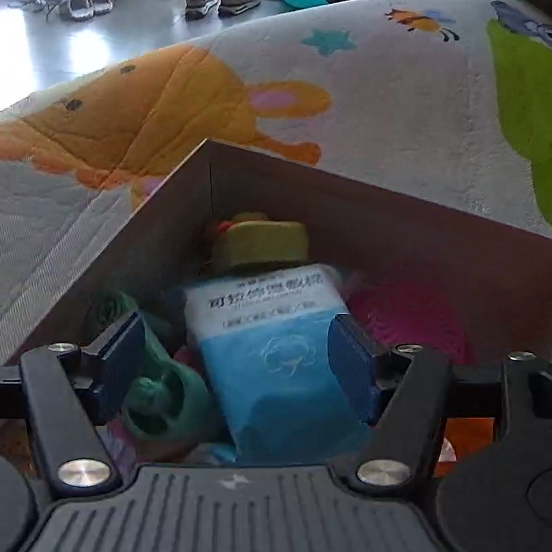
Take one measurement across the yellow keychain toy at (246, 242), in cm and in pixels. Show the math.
Physical size ≈ 4.6 cm
Edge pixels: (209, 246), (308, 237)
Size in the image = √((308 − 209)² + (246 − 237)²) = 99 px
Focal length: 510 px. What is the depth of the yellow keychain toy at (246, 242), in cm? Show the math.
Distance from the camera = focal length × physical size ÷ size in the image = 510 × 4.6 ÷ 99 = 23.7 cm
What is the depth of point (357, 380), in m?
0.101
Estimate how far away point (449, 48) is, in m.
0.426
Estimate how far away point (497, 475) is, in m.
0.051
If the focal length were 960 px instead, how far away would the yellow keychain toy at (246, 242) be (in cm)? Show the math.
Distance from the camera = focal length × physical size ÷ size in the image = 960 × 4.6 ÷ 99 = 44.6 cm
